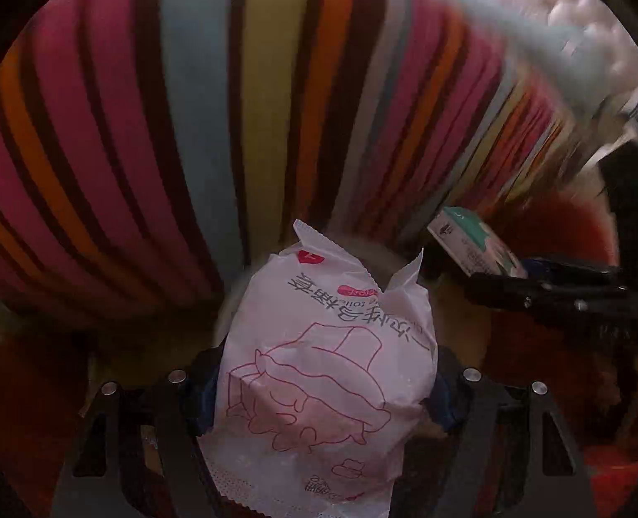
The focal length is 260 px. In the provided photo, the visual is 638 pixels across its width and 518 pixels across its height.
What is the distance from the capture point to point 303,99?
122 millimetres

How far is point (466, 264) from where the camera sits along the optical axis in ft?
0.42

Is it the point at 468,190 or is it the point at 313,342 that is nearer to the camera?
the point at 313,342

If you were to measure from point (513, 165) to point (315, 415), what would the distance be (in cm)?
45.4

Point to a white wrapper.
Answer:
[325,379]

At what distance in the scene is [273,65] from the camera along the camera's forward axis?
0.318ft

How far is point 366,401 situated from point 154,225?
6.30 inches

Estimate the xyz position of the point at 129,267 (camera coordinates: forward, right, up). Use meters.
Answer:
(0.161, -0.149, -0.006)

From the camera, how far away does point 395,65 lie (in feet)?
0.39

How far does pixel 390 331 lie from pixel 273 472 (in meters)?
0.06

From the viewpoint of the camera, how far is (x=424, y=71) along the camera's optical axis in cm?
12.8

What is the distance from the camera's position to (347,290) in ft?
0.28

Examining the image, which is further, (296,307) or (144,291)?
(144,291)

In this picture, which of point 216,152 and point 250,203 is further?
point 250,203

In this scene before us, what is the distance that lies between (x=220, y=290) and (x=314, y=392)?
0.24m

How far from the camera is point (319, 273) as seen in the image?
9.0 cm

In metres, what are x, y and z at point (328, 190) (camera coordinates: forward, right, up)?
(0.201, 0.007, 0.055)

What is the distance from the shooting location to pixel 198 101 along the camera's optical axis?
0.315 ft
